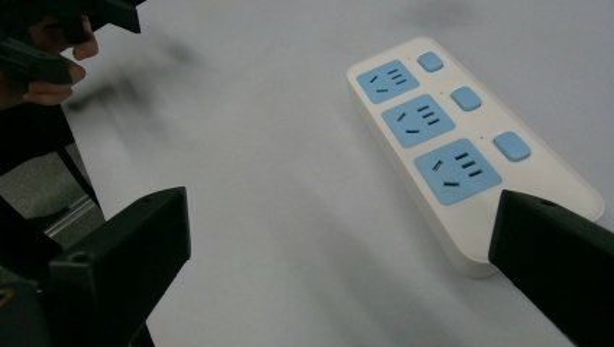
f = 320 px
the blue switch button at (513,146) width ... 17 millimetres.
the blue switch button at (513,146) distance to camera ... 164 millimetres.
